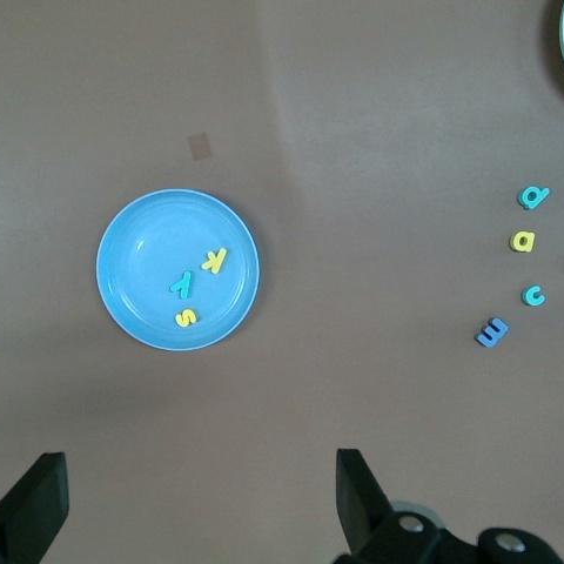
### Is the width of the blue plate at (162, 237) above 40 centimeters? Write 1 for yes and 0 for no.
0

